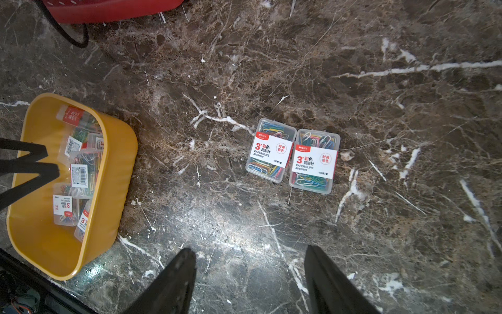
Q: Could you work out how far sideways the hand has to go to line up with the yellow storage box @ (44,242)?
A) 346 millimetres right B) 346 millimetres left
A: B
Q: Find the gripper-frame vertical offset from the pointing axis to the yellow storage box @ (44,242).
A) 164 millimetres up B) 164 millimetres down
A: B
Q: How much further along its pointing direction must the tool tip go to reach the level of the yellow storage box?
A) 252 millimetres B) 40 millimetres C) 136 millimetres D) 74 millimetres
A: C
